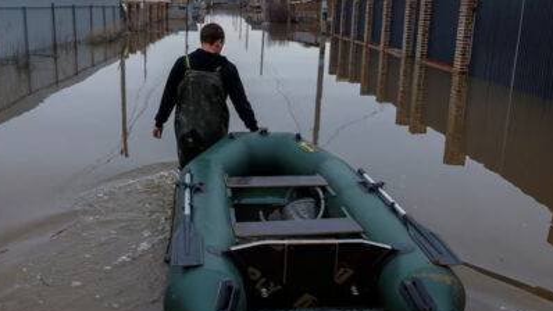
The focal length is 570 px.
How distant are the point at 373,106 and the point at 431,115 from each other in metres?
1.24

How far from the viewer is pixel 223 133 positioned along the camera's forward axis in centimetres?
511

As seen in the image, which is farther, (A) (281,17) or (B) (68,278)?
(A) (281,17)

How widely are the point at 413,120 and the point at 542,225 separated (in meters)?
4.72

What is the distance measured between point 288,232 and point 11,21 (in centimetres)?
1594

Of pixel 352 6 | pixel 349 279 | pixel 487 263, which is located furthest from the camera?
pixel 352 6

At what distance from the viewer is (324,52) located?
22.1 meters

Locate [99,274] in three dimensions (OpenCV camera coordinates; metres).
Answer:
(-1.21, 0.81, 3.87)

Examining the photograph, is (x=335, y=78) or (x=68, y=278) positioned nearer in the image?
(x=68, y=278)

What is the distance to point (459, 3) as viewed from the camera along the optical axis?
51.2 ft

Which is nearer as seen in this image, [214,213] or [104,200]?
[214,213]

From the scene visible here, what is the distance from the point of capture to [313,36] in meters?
31.7

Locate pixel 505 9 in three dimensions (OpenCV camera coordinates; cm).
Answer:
(499, -321, 1280)

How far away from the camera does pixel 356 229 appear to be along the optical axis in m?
3.48

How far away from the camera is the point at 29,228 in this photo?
4572 millimetres

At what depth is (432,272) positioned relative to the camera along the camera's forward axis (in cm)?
314

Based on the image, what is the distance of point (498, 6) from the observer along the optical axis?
1314cm

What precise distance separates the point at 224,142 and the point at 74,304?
1.95 m

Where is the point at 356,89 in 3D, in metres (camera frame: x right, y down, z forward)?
(1.77, -1.47, 12.89)

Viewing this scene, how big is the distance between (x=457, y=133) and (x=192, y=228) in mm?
6152

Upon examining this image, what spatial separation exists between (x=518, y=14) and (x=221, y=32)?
31.3 feet

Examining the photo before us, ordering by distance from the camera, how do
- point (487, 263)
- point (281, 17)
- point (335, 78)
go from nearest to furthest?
1. point (487, 263)
2. point (335, 78)
3. point (281, 17)

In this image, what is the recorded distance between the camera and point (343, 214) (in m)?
3.97
